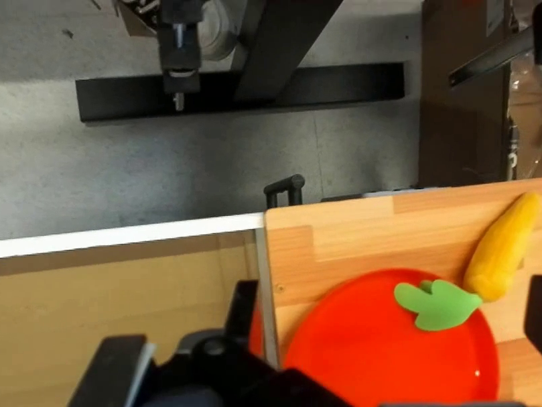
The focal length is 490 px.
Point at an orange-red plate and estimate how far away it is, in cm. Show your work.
Location: (382, 363)
Edge pixels: (289, 347), (489, 331)
Apparent size = sqrt((489 - 289)^2 + (347 - 331)^2) = 201 px
Real size ≈ 17.0 cm
Distance from the camera = focal length * real size / apparent size = 490 * 17.0 / 201 = 41.4 cm
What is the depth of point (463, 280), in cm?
41.0
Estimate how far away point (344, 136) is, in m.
1.002
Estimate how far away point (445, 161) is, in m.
0.907
